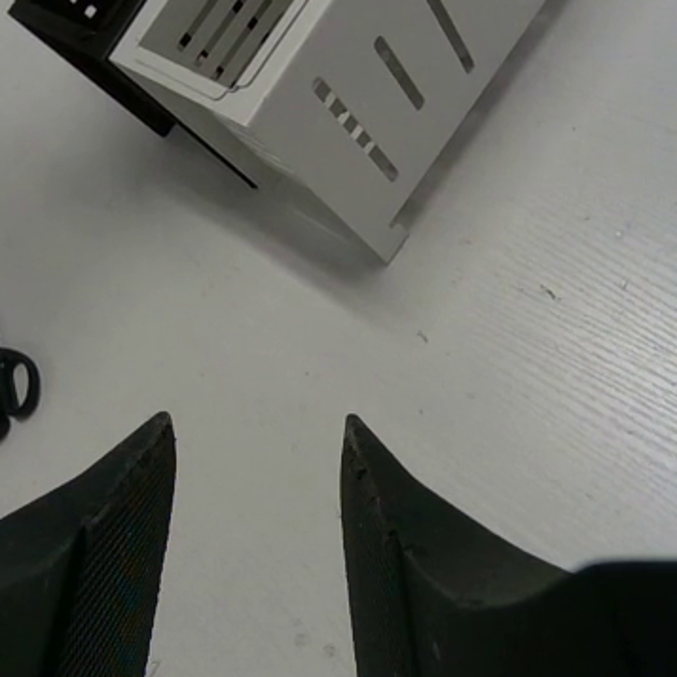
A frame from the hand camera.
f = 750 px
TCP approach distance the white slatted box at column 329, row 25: 0.191 m.
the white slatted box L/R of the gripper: Right.
